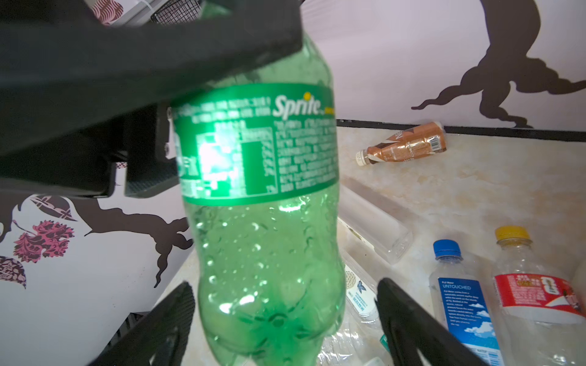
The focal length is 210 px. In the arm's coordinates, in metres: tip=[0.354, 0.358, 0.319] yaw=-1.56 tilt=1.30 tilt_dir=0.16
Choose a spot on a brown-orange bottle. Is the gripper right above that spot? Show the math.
Brown-orange bottle: at (406, 144)
Spot straight below the gripper: (282, 290)
Error right in the image ≈ 0.149 m
Error up in the image ≈ 0.289 m
Image right, in the arm's axes = (cos(yaw), sin(yaw)) = (cos(-1.56), sin(-1.56)) = (0.011, -1.000)
Image up, in the arm's axes = (-sin(yaw), cos(yaw)) = (1.000, 0.011)
Move = error right · image right + error up · image up = 0.149 · (0.011, -1.000) + 0.289 · (1.000, 0.011) = (0.291, -0.146) m
New position = tip + move = (0.354, 0.358) + (0.291, -0.146) = (0.645, 0.212) m
Length of the move = √(0.291² + (-0.146)²) = 0.326 m
Lined up (within 0.02 m)? 0.326 ≥ 0.02, so no
